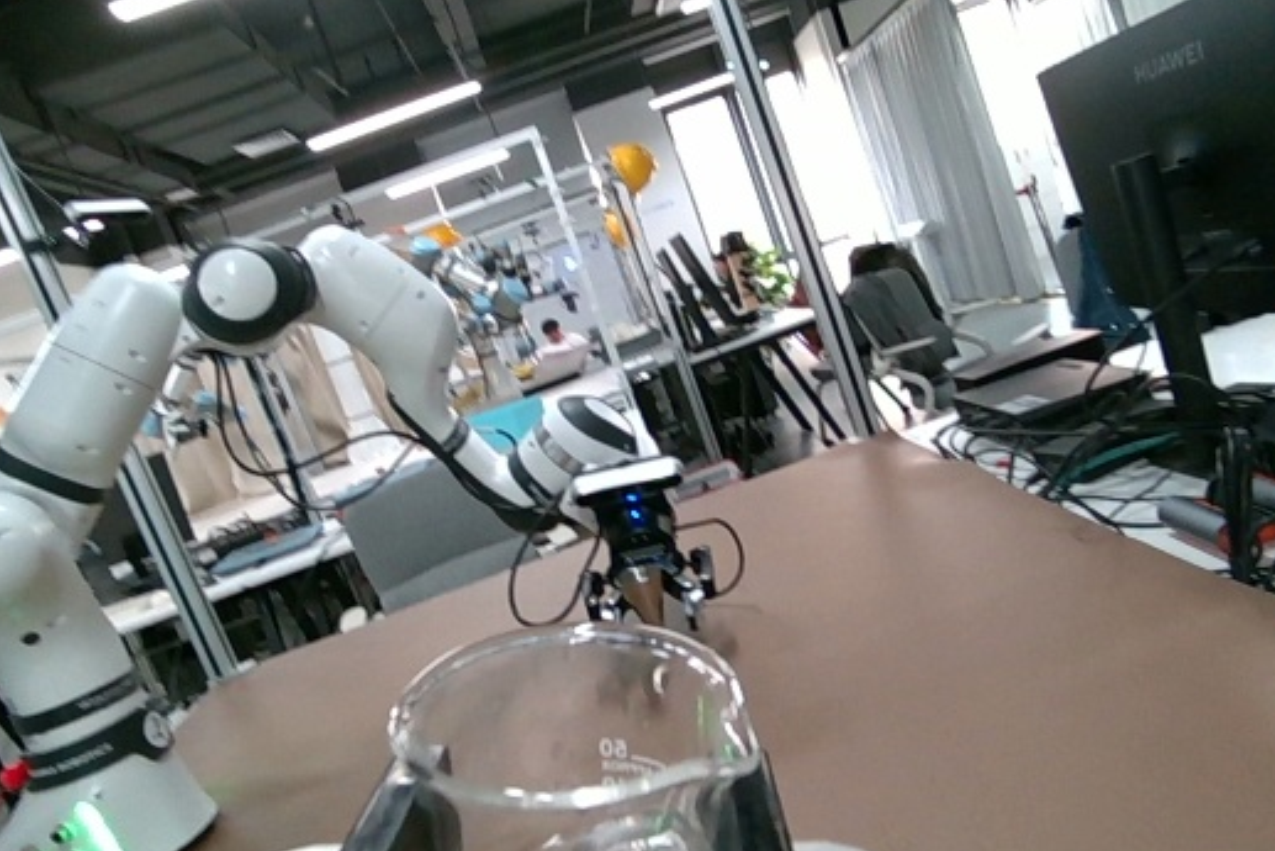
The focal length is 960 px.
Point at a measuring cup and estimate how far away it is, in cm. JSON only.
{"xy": [578, 753], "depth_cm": 16.5}
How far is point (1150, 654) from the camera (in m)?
0.676
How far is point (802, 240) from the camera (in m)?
1.553
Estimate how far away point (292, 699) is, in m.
1.329
